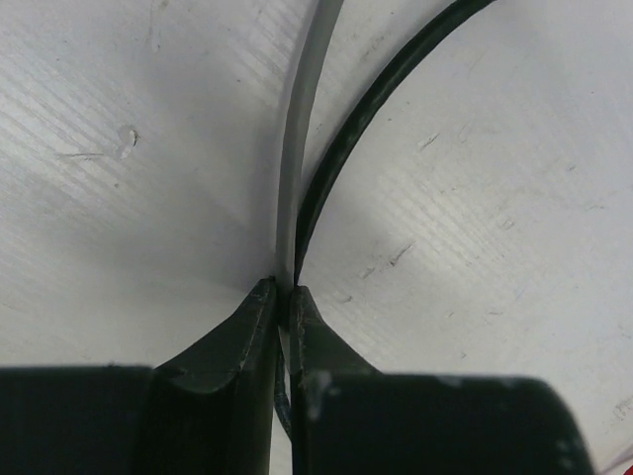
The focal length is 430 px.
Q: What's the distance to the spot at pixel (x=23, y=273) from the camera position?
A: 12.7cm
Q: What's the distance to the spot at pixel (x=301, y=55) from the camera position?
A: 11.9cm
Q: What's the distance to the spot at pixel (x=63, y=260) from the camera position?
A: 12.8cm
Q: What's the distance to the spot at pixel (x=514, y=76) from the camera position?
A: 13.8cm
Q: What's the distance to the spot at pixel (x=177, y=230) from the camera position?
A: 13.3cm
Q: What's the distance to the spot at pixel (x=31, y=98) from the camera position?
A: 10.7cm
